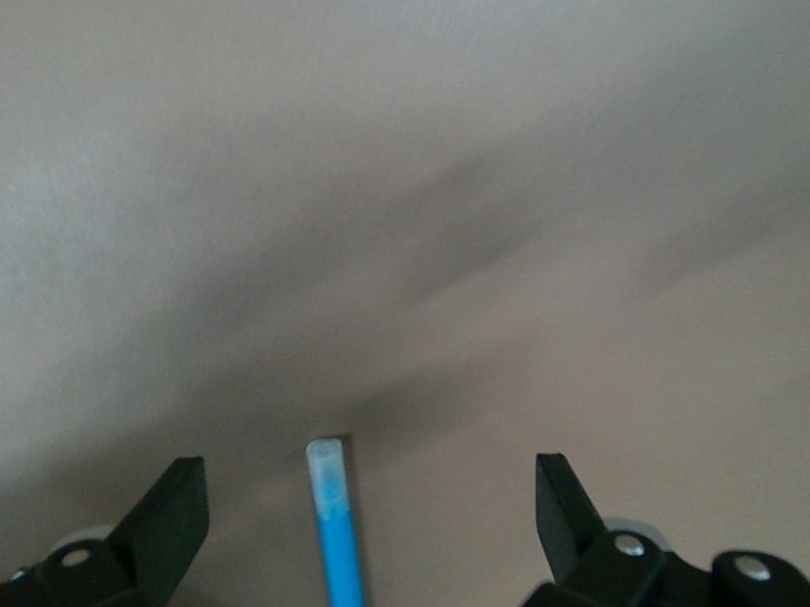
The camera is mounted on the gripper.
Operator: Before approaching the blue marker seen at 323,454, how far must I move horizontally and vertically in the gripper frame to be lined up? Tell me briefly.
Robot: You'd move 27 mm to the left and 39 mm down.
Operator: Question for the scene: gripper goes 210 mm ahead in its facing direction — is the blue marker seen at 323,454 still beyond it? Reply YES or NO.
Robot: NO
